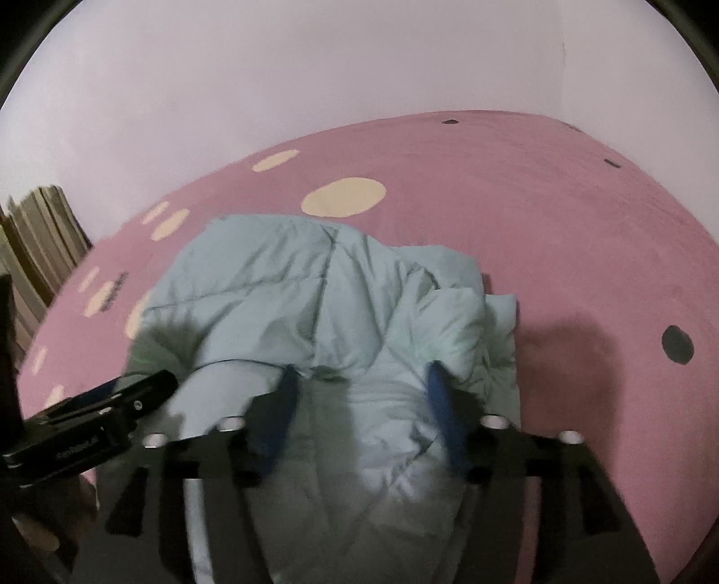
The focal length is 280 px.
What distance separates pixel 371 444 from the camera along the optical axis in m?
0.105

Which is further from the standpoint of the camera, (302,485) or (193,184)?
(193,184)

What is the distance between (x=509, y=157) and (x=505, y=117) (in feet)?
1.019

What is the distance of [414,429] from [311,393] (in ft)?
0.175

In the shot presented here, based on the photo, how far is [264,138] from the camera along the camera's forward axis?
61.1 cm

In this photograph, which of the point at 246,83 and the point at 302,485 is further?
the point at 246,83

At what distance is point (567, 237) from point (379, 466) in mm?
232

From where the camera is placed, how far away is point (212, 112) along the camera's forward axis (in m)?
0.533

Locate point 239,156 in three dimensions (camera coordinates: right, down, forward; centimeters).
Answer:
(-34.1, -41.7, 64.0)

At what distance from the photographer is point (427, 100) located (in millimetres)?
546

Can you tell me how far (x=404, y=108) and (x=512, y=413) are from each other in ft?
2.360

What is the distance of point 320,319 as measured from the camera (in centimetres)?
14.8

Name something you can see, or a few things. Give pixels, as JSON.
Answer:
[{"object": "striped cushion", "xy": [40, 234]}, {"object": "jacket", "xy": [279, 279]}]

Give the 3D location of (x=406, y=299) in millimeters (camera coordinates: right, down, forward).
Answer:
(25, -2, 144)

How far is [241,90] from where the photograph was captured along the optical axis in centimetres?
50.5

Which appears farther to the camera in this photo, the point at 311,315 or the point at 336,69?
the point at 336,69

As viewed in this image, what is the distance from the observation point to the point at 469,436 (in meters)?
0.069

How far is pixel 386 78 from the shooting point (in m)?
0.509
